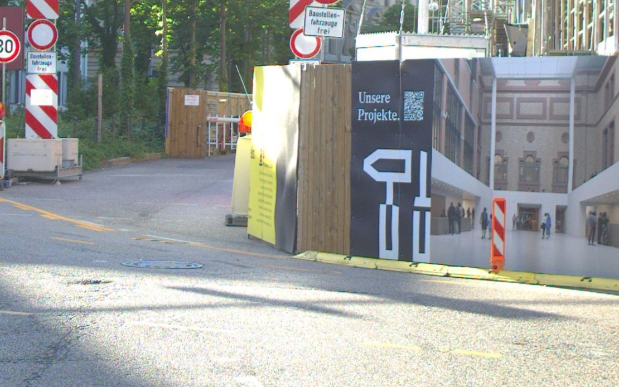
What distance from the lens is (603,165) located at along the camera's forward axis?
17.0 meters

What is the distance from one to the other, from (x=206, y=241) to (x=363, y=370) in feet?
32.7

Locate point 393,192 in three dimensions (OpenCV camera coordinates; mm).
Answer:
(834, -13, 19036)

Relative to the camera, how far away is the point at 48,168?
117 feet

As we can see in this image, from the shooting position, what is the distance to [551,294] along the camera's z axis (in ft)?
51.6

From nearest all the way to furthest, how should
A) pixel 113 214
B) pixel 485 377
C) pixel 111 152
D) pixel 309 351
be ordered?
pixel 485 377 → pixel 309 351 → pixel 113 214 → pixel 111 152

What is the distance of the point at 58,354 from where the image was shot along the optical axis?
11936mm

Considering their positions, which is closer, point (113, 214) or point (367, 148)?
point (367, 148)

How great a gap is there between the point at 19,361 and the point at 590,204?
23.2 ft

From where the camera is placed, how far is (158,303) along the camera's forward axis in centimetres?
1488

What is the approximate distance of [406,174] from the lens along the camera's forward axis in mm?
18881

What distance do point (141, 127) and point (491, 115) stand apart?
37.2 meters

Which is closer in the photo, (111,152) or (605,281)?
(605,281)

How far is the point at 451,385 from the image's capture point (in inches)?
430

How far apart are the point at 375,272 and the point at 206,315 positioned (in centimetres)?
394

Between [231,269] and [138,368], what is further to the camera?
[231,269]

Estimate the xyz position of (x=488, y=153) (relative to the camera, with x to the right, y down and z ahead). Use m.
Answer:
(1.68, -0.37, 17.95)

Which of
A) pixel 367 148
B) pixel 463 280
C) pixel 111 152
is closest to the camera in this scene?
pixel 463 280

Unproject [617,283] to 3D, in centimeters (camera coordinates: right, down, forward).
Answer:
(266, 77, 1664)

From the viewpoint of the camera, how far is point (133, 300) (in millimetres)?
14962

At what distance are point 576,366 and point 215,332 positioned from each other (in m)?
2.59

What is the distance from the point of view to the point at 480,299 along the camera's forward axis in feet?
50.0

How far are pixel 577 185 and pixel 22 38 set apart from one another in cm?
1959
